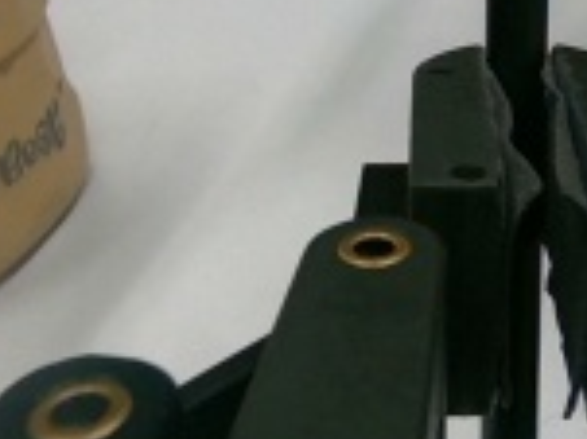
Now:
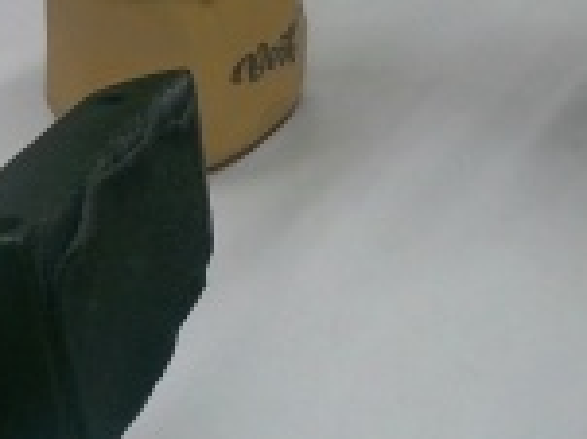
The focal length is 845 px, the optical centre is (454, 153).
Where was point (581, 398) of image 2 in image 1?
out of view
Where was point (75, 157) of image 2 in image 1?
on the gripper
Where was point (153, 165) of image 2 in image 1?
on the gripper
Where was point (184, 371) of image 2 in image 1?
out of view
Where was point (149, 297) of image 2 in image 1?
on the gripper
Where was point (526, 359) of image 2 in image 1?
out of view
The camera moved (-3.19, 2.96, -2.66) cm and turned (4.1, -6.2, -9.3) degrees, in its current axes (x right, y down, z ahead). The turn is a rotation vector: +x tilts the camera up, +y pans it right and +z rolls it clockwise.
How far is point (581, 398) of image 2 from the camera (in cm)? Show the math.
Same point in image 1: out of view, so can't triangulate
Depth ≈ 20.5 cm
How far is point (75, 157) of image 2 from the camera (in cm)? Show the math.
Same point in image 1: it moves with the camera, so can't triangulate
Depth ≈ 8.1 cm
